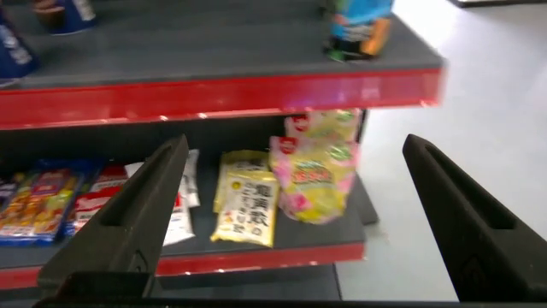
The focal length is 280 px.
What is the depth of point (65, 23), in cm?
39.4
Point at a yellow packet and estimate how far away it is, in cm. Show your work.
Position in the image: (248, 205)
Edges: (225, 204), (275, 210)
Apparent size = sqrt((275 - 225)^2 + (210 - 204)^2) = 50 px
True size ≈ 11.7 cm
Distance from the camera = focal length * true size / apparent size = 280 * 11.7 / 50 = 65.5 cm
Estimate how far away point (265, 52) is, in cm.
33.2
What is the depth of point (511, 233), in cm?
7.7
